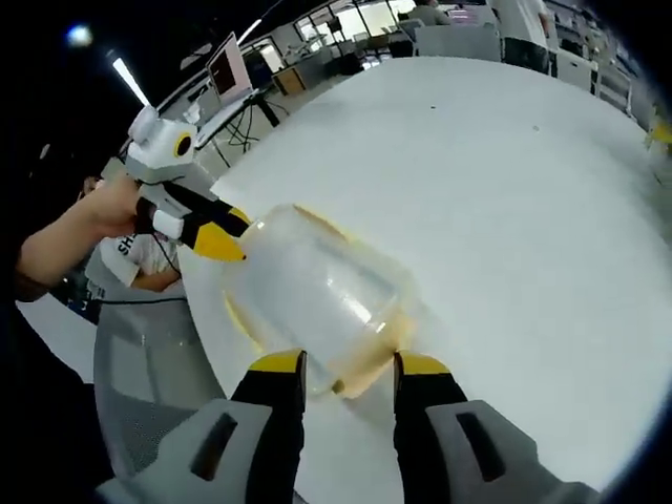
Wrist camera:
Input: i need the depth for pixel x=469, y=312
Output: 165 mm.
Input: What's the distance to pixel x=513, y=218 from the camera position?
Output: 186 mm.
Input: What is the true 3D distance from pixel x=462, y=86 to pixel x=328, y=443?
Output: 705 mm.
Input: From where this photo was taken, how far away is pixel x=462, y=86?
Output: 376 mm.
